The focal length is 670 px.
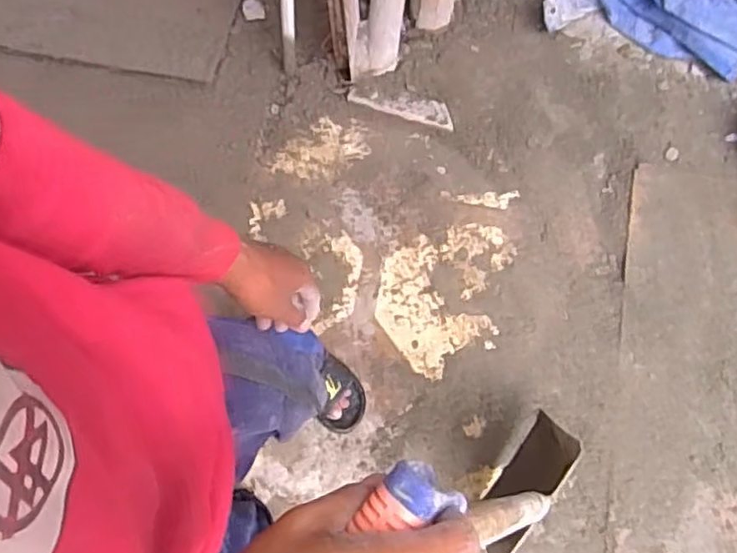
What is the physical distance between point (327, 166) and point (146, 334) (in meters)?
1.06

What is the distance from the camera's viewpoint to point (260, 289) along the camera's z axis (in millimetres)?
575

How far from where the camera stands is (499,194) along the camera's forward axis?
1408mm

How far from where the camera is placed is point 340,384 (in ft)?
4.12

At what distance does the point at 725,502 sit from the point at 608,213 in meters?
0.60

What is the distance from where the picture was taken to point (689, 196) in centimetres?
134.3

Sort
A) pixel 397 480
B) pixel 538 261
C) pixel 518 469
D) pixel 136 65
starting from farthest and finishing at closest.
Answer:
pixel 136 65 > pixel 538 261 > pixel 518 469 > pixel 397 480

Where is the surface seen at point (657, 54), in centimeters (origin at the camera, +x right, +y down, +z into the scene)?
(64.3, -49.4, 144.0)

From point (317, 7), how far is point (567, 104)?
1.973 ft

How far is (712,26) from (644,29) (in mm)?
140

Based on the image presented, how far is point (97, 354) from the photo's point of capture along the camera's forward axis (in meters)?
0.37

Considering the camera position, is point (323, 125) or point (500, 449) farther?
point (323, 125)

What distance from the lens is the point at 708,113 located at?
1.40 meters

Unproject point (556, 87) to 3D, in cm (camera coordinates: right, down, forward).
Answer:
(42.1, -42.1, 146.2)

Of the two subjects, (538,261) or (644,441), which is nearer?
(644,441)

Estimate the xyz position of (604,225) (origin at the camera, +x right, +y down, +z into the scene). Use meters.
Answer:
(0.493, -0.106, 1.362)

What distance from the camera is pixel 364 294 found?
1.36m

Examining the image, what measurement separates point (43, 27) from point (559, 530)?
151.7 centimetres

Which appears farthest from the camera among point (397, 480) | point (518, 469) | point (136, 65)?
point (136, 65)

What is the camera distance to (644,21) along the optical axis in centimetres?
140.9

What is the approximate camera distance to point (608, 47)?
57.46 inches

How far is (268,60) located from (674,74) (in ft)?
2.96

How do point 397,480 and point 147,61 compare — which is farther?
point 147,61
